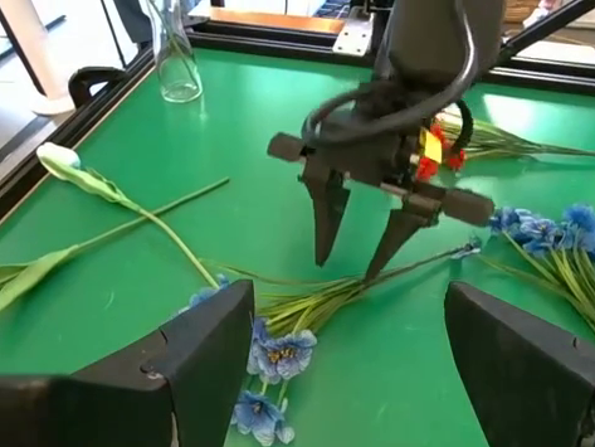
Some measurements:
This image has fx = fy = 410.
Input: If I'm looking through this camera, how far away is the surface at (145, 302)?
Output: 360 mm
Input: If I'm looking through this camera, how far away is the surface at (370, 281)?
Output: 366 mm
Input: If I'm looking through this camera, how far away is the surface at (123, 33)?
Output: 2613 mm
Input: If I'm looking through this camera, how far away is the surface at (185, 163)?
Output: 488 mm
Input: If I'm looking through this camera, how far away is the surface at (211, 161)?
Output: 490 mm
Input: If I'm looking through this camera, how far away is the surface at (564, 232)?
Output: 354 mm
